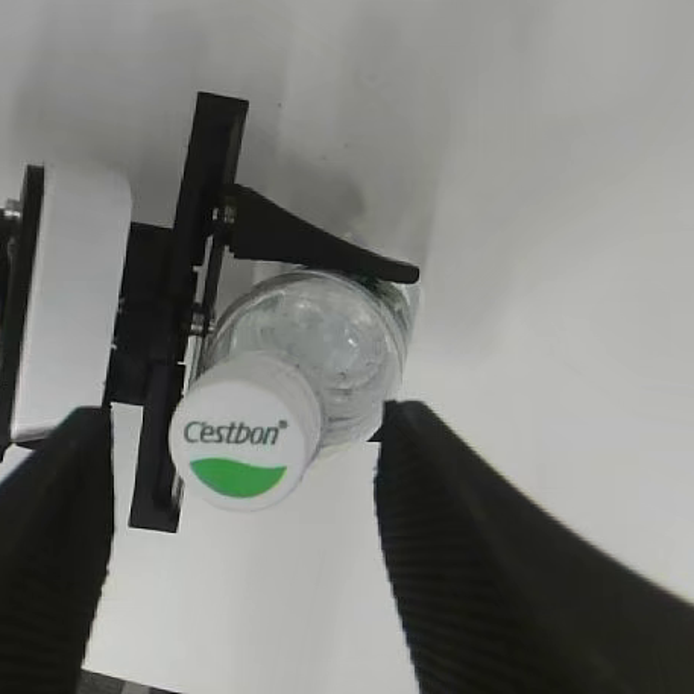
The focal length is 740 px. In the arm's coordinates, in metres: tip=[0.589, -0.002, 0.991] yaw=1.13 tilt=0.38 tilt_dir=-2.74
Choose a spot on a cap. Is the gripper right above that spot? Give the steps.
Cap: pixel (239, 451)
Going straight down, the gripper lands at: (309, 372)
Error right in the picture ≈ -0.014 m
Error up in the picture ≈ -0.015 m
Picture right, in the arm's axes = (cos(yaw), sin(yaw)) = (cos(1.13), sin(1.13)) = (0.427, 0.904)
Picture up, in the arm's axes = (-sin(yaw), cos(yaw)) = (-0.904, 0.427)
Move = error right × picture right + error up × picture up = -0.014 × (0.427, 0.904) + (-0.015) × (-0.904, 0.427) = (0.008, -0.019) m
New position = tip + move = (0.589, -0.002) + (0.008, -0.019) = (0.597, -0.021) m
Distance to move = √(0.008² + (-0.019)²) = 0.021 m
Lined up (within 0.02 m)? 0.021 ≥ 0.02, so no
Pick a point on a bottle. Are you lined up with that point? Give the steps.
Bottle: pixel (319, 337)
Going straight down, the gripper lands at: (309, 372)
Error right in the picture ≈ -0.008 m
Error up in the picture ≈ -0.005 m, after correcting for the viewing angle (in raw pixels, the point is above the landing spot)
Picture right, in the arm's axes = (cos(yaw), sin(yaw)) = (cos(1.13), sin(1.13)) = (0.427, 0.904)
Picture up, in the arm's axes = (-sin(yaw), cos(yaw)) = (-0.904, 0.427)
Move = error right × picture right + error up × picture up = -0.008 × (0.427, 0.904) + (-0.005) × (-0.904, 0.427) = (0.001, -0.009) m
New position = tip + move = (0.589, -0.002) + (0.001, -0.009) = (0.590, -0.011) m
Distance to move = √(0.001² + (-0.009)²) = 0.009 m
Lined up (within 0.02 m)? 0.009 < 0.02, so yes
